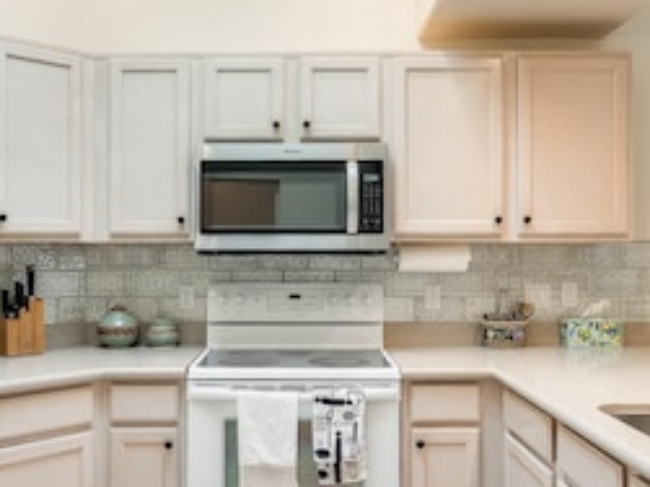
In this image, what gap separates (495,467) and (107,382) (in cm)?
145

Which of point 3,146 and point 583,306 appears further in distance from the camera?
point 583,306

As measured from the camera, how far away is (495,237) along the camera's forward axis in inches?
112

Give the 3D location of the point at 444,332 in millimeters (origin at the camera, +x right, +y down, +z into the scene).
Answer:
(523, 398, 3088)

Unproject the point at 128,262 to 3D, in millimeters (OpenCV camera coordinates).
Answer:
(-877, 88, 3043)

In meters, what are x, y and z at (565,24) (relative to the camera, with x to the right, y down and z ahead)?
(0.97, -0.88, 2.86)

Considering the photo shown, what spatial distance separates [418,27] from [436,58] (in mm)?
259

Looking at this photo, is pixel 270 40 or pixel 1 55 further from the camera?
pixel 270 40

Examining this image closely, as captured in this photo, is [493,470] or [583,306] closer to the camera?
[493,470]

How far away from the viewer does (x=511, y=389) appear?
2.37m

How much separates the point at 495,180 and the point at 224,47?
4.29 feet

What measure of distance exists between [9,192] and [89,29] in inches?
36.1

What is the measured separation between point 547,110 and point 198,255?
1.59 metres

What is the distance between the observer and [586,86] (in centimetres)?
285

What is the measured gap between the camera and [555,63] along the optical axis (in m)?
2.84

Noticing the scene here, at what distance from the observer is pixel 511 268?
311 cm

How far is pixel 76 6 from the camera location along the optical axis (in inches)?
118

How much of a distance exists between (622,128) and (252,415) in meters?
1.86

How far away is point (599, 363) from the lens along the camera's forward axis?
2.60 metres

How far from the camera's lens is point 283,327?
2974mm

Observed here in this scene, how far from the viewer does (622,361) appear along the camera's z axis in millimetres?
2656
